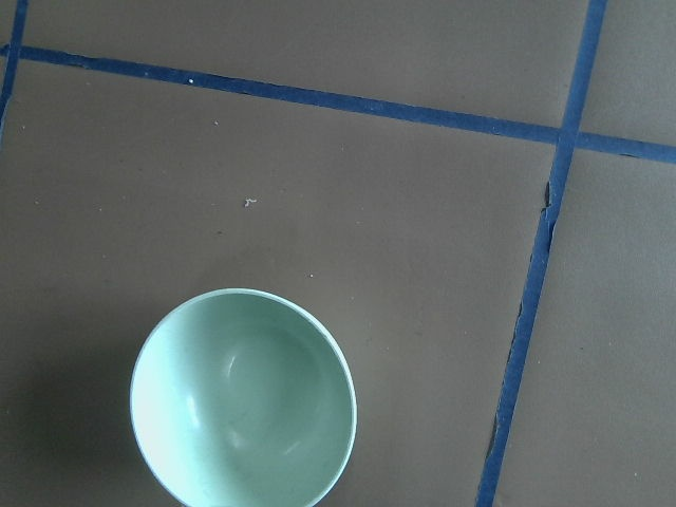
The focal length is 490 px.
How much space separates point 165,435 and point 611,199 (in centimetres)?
30.3

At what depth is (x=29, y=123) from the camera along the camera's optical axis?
1.181 ft

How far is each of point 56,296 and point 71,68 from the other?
0.546ft

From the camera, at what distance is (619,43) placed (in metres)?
0.290

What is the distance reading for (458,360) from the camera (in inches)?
12.10

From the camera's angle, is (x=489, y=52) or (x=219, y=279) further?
(x=219, y=279)

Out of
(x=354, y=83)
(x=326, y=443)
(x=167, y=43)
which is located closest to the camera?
(x=326, y=443)

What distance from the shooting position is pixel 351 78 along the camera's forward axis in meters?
0.317

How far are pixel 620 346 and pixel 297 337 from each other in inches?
7.67

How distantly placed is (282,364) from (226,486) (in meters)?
0.079

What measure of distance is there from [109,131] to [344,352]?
0.747 feet

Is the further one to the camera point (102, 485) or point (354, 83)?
point (102, 485)

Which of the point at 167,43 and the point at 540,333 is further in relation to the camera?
the point at 167,43

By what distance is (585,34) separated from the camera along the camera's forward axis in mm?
293

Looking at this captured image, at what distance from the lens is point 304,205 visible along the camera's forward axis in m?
0.324

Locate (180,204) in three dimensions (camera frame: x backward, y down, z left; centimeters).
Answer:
(-33.9, -3.3, 11.0)

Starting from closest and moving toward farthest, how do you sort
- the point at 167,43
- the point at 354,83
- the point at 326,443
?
1. the point at 326,443
2. the point at 354,83
3. the point at 167,43

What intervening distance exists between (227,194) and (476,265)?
6.73 inches

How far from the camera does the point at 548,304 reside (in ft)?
0.977

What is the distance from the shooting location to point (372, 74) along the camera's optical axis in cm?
31.5

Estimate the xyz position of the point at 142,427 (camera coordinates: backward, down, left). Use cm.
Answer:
(-28.7, 10.3, 11.6)

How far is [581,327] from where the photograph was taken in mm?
295

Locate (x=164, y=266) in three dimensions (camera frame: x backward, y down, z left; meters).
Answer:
(-0.342, 0.010, 0.122)
